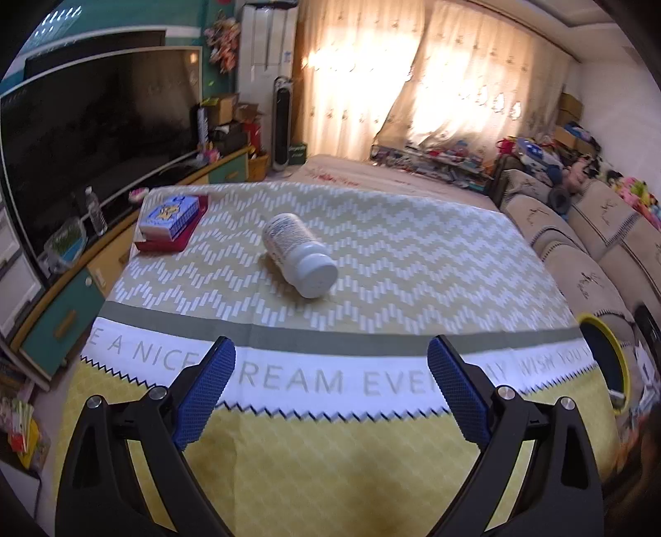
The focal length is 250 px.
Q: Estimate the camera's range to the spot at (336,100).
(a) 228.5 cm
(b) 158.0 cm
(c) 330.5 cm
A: a
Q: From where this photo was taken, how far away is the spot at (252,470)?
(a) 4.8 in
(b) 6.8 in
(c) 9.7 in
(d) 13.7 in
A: a
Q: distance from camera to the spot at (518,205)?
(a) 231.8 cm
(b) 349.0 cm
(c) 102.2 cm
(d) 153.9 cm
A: d
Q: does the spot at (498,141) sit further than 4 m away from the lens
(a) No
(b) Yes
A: a
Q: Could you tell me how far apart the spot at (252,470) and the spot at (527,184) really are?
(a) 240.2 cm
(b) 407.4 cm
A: a
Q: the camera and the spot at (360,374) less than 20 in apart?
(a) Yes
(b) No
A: a
